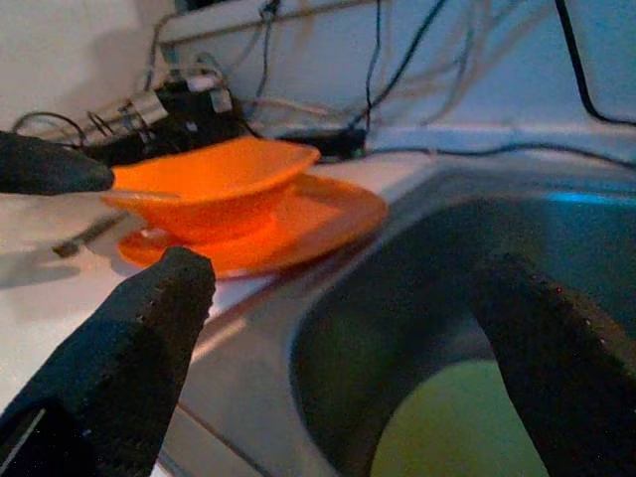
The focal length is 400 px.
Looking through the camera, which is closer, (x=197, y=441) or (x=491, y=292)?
(x=491, y=292)

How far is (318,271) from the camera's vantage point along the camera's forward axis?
0.289 metres

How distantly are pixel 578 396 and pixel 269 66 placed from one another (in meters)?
0.655

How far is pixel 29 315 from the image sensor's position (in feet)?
0.950

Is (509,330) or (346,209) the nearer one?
(509,330)

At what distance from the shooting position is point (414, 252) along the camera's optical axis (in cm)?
35.5

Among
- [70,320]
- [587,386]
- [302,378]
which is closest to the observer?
[587,386]

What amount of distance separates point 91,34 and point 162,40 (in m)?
0.124

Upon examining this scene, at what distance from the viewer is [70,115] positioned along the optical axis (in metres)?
0.713

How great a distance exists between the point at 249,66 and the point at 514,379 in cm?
68.2

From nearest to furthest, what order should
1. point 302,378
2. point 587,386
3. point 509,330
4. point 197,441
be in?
point 587,386 < point 509,330 < point 197,441 < point 302,378

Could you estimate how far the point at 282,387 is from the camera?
7.75 inches

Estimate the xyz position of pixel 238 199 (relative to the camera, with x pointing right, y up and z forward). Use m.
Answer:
(-0.058, 0.023, 0.288)

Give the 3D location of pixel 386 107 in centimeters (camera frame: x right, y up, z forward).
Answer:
(9.1, 16.6, 53.4)

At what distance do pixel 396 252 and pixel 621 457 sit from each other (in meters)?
0.276

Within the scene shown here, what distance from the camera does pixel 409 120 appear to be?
531 mm

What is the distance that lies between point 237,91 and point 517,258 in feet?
2.318

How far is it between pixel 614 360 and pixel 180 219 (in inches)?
11.03

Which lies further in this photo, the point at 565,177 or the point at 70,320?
the point at 565,177

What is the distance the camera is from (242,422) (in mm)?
176

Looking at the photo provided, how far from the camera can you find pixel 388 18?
0.474 metres

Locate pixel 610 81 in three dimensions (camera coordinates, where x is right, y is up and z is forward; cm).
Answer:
(27.8, 14.2, 37.7)

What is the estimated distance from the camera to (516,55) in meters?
0.415
